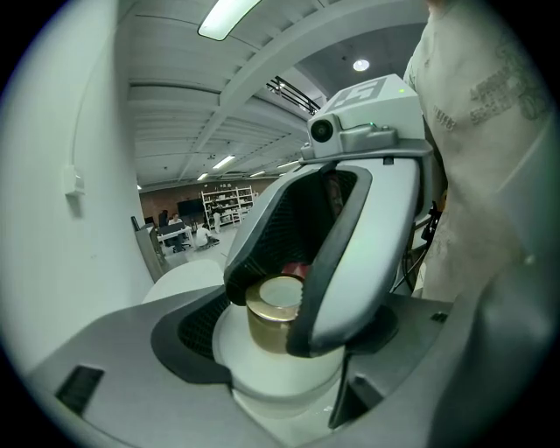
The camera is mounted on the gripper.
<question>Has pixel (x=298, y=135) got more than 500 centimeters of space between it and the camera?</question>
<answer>Nope.</answer>
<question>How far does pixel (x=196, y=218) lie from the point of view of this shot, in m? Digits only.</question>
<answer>4.714</answer>
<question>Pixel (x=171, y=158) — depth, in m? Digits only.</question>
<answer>2.689</answer>
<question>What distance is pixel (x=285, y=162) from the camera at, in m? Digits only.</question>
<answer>4.816</answer>
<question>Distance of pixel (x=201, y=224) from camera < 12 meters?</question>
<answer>Yep.</answer>
